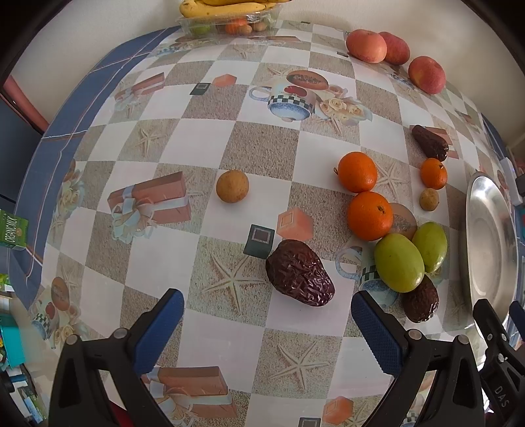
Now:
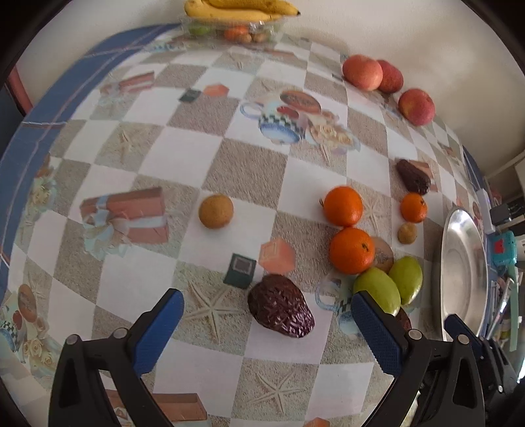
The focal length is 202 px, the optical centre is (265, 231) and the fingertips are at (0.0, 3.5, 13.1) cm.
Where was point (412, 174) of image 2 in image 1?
[429, 140]
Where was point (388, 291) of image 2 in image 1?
[410, 258]
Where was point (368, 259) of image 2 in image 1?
[386, 223]
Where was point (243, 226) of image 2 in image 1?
[259, 198]
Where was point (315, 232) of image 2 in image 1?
[332, 200]
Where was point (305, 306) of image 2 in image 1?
[323, 271]
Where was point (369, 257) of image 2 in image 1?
[386, 220]
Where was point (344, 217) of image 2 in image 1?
[358, 182]
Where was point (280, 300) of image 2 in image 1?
[294, 263]
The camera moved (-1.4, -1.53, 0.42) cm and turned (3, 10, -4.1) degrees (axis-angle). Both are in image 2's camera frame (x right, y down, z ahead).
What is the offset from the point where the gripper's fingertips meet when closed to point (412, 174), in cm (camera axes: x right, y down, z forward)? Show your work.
Match in image 1: (429, 140)
Lens distortion: too large to triangulate
Depth by eye ≈ 19.5 cm
Right of the camera ≈ 18.3 cm
Down from the camera ≈ -7.1 cm
Offset = (right, down, depth) - fingertips = (18.3, -7.1, 19.5) - (0.0, 3.5, 13.1) = (18.3, -10.6, 6.4) cm
Is that point where the fingertips would close? no
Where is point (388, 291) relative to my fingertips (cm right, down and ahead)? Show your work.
Match in image 1: (410, 258)
Lens distortion: too large to triangulate
Depth by eye ≈ 13.5 cm
Right of the camera ≈ 9.9 cm
Down from the camera ≈ 4.8 cm
Offset = (right, down, depth) - fingertips = (9.9, 4.8, 13.5) - (0.0, 3.5, 13.1) = (9.9, 1.3, 0.4) cm
Is that point where the fingertips would close? no
